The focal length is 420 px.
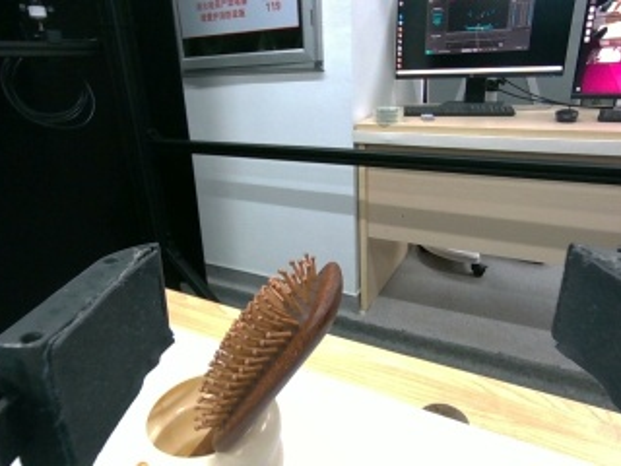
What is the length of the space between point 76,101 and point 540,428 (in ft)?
5.107

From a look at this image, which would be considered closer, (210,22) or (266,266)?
(210,22)

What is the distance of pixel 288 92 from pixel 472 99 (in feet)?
2.450

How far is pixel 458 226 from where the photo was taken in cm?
139.7

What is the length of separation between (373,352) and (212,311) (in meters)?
0.247

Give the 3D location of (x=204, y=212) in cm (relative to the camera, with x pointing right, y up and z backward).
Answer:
(-46.2, 9.0, -186.3)

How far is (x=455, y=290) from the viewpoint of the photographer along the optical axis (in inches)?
69.49

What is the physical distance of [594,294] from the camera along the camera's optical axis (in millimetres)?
83

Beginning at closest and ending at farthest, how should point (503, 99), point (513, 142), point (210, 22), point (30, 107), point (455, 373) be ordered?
1. point (455, 373)
2. point (513, 142)
3. point (30, 107)
4. point (210, 22)
5. point (503, 99)

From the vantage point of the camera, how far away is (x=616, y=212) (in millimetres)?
1153

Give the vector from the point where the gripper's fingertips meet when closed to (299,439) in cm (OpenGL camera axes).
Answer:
(-2.1, -18.3, -27.4)

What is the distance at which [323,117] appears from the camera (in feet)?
4.685

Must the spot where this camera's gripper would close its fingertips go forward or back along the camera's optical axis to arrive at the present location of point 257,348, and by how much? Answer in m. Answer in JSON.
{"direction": "forward", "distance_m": 0.117}

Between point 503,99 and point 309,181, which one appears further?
point 503,99

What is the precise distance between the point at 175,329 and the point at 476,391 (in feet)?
1.243

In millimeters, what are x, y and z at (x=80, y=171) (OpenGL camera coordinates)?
(-784, 209, -1453)

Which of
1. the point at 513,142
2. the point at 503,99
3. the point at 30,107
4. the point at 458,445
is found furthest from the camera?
the point at 503,99

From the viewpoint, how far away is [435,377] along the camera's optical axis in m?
0.477

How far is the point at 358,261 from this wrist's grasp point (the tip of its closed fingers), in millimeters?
1492

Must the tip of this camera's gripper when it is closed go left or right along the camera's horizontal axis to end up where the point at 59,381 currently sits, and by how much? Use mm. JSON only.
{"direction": "left", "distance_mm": 48}

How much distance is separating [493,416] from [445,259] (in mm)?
1681

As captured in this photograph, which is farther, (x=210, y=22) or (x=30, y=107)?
(x=210, y=22)

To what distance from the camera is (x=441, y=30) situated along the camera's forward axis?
153.4 cm

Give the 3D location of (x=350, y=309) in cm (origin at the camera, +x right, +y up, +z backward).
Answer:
(16.0, -30.6, -168.2)

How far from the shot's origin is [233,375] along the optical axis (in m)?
0.237

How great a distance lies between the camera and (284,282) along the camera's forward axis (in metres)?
0.249

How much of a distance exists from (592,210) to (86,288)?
4.583 feet
